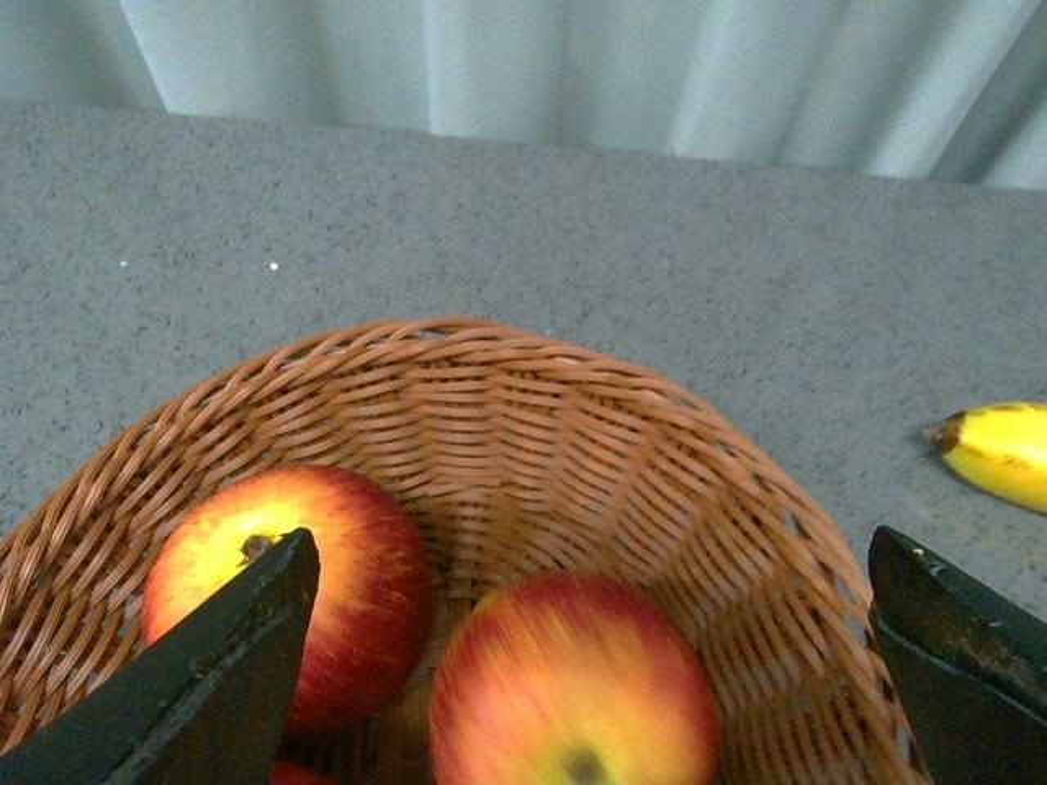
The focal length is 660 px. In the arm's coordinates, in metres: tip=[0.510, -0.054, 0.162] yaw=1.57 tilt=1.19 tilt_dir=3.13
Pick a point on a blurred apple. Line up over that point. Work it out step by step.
Blurred apple: pixel (571, 686)
Where the gripper would land: (550, 644)
Error right in the image ≈ 0.004 m
Error up in the image ≈ -0.009 m
Image right, in the arm's axes = (cos(yaw), sin(yaw)) = (cos(1.57), sin(1.57)) = (0.001, 1.000)
Image up, in the arm's axes = (-sin(yaw), cos(yaw)) = (-1.000, 0.001)
Move = error right × image right + error up × image up = 0.004 × (0.001, 1.000) + (-0.009) × (-1.000, 0.001) = (0.009, 0.004) m
Target = tip + move = (0.510, -0.054) + (0.009, 0.004) = (0.519, -0.050) m
Distance to move = √(0.009² + 0.004²) = 0.010 m
Lined up before moving (within 0.02 m)? 0.010 < 0.02, so yes
